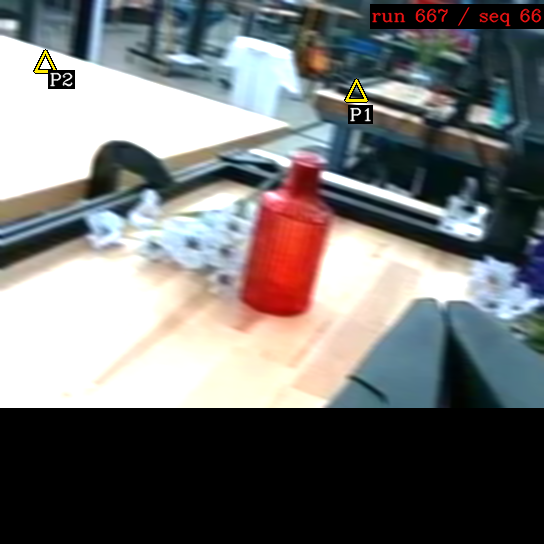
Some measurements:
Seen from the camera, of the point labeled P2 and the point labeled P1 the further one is the point labeled P1.
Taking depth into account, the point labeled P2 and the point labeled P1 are 0.95 m apart.
